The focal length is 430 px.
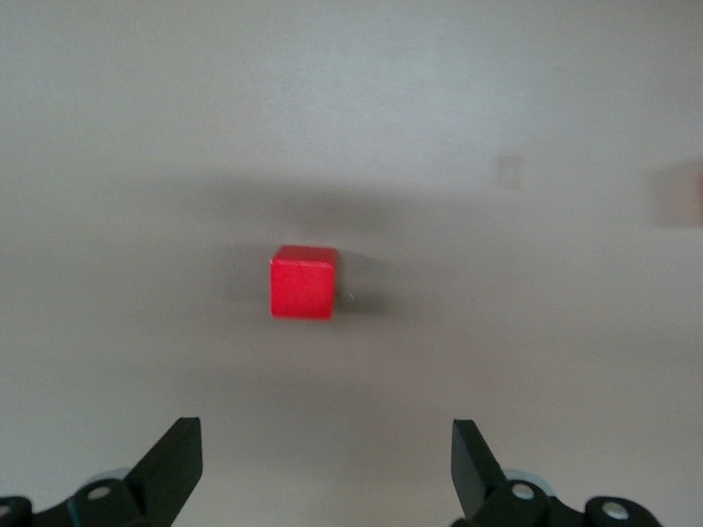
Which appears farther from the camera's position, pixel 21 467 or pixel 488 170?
pixel 21 467

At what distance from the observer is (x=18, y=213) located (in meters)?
0.37

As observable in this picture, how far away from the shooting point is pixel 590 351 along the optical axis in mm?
402

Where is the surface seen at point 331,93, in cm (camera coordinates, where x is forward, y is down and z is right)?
(34.0, -14.0, -1.9)

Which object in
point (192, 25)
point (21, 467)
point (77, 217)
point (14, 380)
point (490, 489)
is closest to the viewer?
point (490, 489)

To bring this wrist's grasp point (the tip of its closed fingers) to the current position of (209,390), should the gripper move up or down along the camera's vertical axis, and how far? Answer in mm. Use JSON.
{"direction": "down", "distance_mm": 58}

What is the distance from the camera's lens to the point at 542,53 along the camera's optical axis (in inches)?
13.00

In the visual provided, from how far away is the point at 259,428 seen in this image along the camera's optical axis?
429 mm

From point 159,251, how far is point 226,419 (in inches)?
7.07

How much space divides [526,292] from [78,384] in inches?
17.32

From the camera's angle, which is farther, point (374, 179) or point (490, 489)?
point (374, 179)

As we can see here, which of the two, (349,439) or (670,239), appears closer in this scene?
(670,239)

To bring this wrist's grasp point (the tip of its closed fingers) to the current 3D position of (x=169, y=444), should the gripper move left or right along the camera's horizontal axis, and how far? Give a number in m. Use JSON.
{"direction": "left", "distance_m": 0.046}

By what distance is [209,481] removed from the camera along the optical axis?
447 millimetres

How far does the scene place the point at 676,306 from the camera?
1.276 ft

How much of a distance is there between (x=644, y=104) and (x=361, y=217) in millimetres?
246

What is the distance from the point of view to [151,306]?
15.46 inches

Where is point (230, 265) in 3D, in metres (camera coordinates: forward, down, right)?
(0.381, -0.003, -0.112)

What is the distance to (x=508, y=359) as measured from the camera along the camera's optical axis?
405 millimetres

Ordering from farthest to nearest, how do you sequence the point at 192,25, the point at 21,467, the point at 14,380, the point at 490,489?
1. the point at 21,467
2. the point at 14,380
3. the point at 192,25
4. the point at 490,489

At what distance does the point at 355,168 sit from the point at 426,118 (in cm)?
7.0

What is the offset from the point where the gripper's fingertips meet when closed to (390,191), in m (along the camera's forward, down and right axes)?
(0.198, -0.127, 0.040)

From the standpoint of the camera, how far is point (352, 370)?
41.0cm

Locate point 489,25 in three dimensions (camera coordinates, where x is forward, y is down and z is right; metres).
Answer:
(0.325, -0.187, 0.104)

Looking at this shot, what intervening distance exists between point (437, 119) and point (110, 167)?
10.89 inches

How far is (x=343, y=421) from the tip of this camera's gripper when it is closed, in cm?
27.6

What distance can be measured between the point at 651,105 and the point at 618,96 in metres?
0.03
